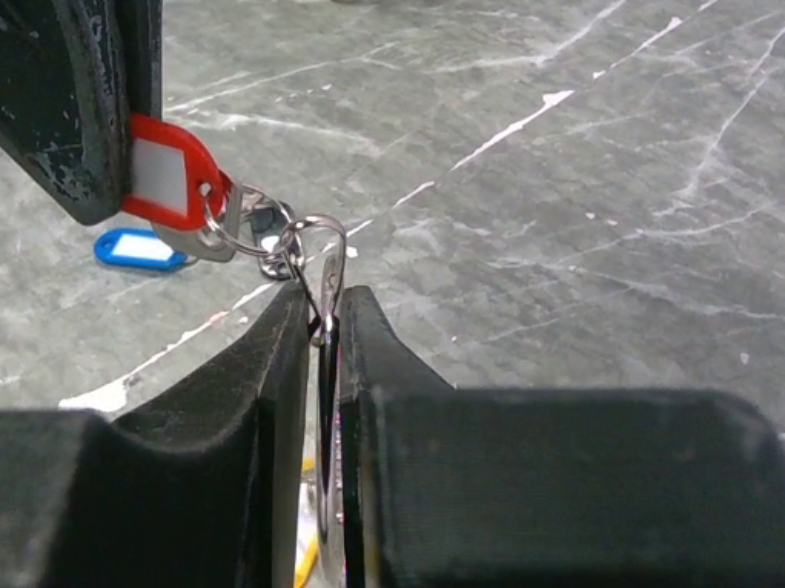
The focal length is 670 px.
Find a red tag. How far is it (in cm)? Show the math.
Position in the image: (174, 166)
Edge pixels: (132, 163), (228, 195)
Span in pixels = √((228 - 132)² + (195 - 163)²) = 101 px
True span ≈ 2.0 cm
Distance = focal length × true span / span in pixels = 670 × 2.0 / 101 = 13.3 cm
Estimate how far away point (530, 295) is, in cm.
30.3
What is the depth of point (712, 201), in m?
0.335
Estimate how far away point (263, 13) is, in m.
0.466
